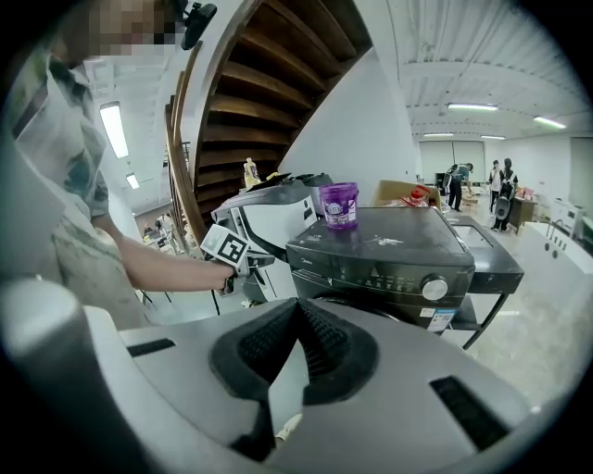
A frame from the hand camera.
Input: Point to a washing machine. If it isn't there, say "unknown".
Output: x=389, y=245
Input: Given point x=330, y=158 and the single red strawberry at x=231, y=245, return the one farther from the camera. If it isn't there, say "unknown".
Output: unknown
